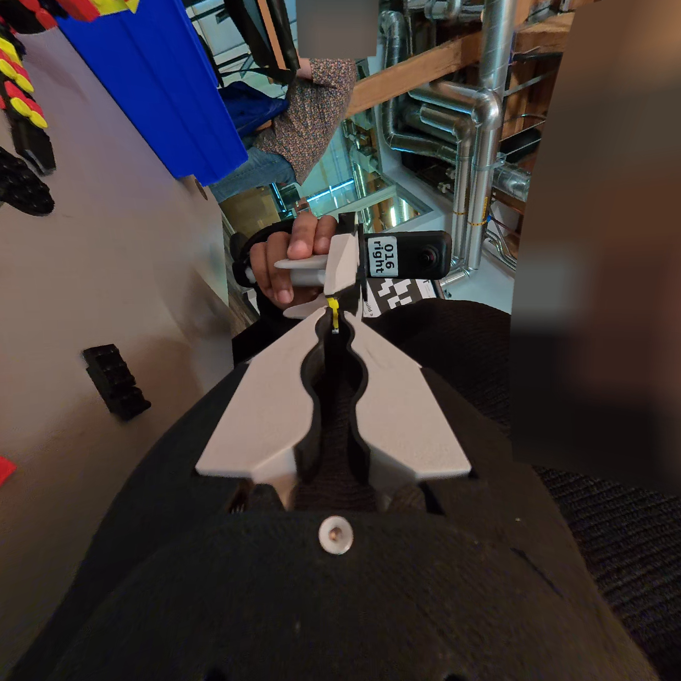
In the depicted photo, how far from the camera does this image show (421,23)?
294.4 cm

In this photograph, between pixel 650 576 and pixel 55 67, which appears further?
pixel 55 67

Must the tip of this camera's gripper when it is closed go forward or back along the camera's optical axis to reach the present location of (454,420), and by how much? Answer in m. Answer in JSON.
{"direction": "back", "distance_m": 0.076}

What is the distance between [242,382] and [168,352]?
146mm

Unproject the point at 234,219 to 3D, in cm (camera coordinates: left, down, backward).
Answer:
(157.2, -179.8, -422.9)

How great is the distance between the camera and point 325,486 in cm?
21.7

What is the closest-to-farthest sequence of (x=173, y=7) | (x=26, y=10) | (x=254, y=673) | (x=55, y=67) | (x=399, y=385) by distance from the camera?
(x=254, y=673), (x=399, y=385), (x=26, y=10), (x=55, y=67), (x=173, y=7)

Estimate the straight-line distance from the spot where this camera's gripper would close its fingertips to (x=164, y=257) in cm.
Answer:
20.1

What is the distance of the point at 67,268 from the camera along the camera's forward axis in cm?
14.9

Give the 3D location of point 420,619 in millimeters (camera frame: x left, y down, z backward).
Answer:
(-12, 40, -41)

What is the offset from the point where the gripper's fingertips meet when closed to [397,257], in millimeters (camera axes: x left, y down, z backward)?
(-56, -68, -132)

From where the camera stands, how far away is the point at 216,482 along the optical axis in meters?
0.062

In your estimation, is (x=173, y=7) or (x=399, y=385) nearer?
(x=399, y=385)

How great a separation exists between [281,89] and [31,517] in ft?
13.659

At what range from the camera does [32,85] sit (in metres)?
0.183

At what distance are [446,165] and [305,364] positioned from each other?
422.4 centimetres

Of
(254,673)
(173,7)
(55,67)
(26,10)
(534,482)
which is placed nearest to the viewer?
(254,673)

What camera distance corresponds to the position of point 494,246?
3289 mm

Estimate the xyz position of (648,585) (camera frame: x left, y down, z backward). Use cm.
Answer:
(-17.3, 13.8, -16.0)

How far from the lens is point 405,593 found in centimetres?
4.4

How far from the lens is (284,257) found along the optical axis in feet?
0.783

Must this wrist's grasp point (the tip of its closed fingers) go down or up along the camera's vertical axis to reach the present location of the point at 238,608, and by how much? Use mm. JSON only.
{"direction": "down", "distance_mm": 54}

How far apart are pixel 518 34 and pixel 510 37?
41.3 centimetres

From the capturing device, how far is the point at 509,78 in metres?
2.585

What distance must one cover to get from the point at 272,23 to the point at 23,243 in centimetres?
160.2

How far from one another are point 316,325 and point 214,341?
202 millimetres

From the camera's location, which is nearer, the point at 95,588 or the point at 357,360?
the point at 95,588
